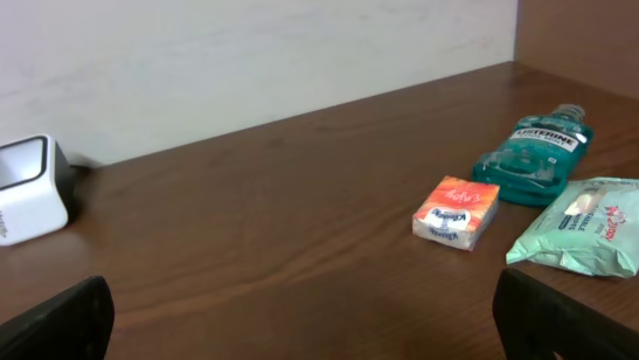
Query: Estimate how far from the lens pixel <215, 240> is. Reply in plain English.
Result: I'd estimate 0.387 meters.
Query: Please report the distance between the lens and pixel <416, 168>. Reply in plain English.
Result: Looks like 0.446 meters.
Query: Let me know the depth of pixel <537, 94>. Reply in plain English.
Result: I'd estimate 0.566 meters.
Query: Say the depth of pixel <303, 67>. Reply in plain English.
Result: Close to 0.583 meters.
